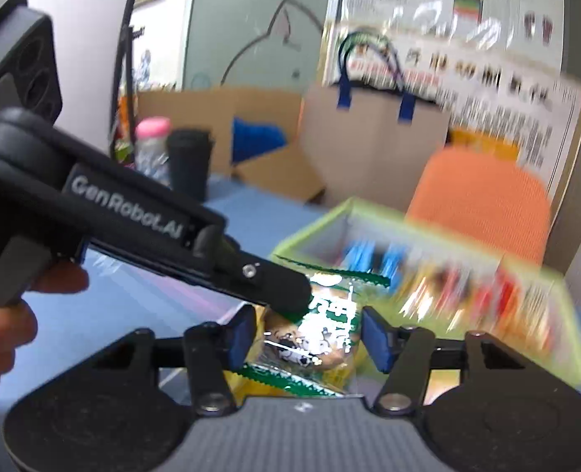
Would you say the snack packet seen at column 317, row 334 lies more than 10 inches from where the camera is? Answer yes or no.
No.

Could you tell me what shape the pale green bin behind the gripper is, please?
It is rectangular with an open top.

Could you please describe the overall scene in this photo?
A black gripper is holding a shiny, clear-looking packet with green edges above a dark tray on a blue table. Behind it is a pale green bin filled with colourful packets, along with an orange chair back, a paper bag and some cardboard. A whiteboard with writing on it is in the background, and a person's fingers are visible at the left.

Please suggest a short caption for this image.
Gripper holding a shiny snack packet

